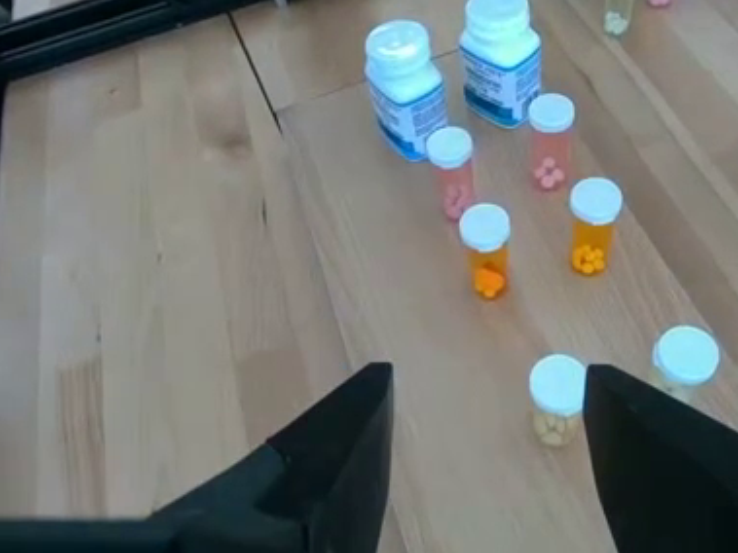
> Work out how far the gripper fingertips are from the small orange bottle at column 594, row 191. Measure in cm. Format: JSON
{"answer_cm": 24.8}
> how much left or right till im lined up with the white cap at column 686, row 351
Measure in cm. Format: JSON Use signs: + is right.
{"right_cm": 10.4}
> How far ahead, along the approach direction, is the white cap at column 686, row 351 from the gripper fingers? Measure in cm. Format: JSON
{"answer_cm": 15.9}
